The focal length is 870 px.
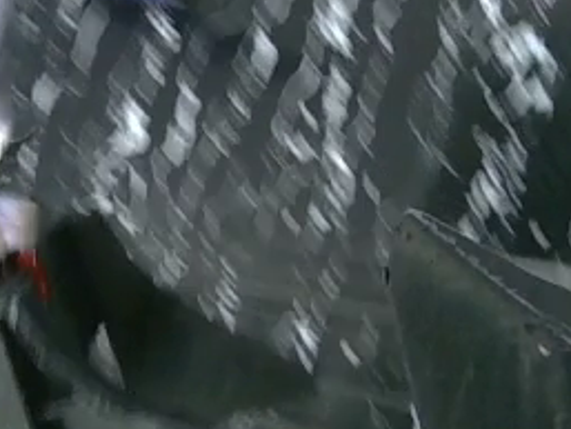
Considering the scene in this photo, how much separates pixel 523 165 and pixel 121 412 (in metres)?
0.285

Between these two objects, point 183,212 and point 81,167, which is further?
point 81,167

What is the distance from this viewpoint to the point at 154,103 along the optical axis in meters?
0.654

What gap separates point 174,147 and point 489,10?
0.245 meters

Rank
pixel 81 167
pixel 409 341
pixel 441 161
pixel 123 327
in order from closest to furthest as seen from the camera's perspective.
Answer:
pixel 409 341
pixel 123 327
pixel 441 161
pixel 81 167

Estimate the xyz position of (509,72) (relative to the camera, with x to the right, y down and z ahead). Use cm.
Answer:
(12.1, -7.8, 48.8)

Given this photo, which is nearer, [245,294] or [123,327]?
[123,327]

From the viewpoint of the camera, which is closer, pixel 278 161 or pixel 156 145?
pixel 278 161

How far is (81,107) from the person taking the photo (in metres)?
0.706

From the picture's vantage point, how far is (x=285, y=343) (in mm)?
544

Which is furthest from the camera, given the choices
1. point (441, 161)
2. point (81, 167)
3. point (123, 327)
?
point (81, 167)

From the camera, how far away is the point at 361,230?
52.7cm

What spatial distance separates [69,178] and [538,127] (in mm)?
378

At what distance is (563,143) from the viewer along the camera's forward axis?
1.527ft

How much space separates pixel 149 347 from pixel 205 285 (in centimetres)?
23.2

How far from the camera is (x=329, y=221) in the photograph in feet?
1.773

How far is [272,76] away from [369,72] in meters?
0.076

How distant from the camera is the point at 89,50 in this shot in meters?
0.712

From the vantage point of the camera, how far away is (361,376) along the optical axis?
511mm

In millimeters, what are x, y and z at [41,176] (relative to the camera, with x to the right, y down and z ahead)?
(-207, -31, 722)

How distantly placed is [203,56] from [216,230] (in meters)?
0.132

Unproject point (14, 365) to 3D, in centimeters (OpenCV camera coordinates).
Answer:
(-8.3, 4.6, 26.3)

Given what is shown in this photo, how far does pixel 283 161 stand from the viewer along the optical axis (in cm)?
56.9
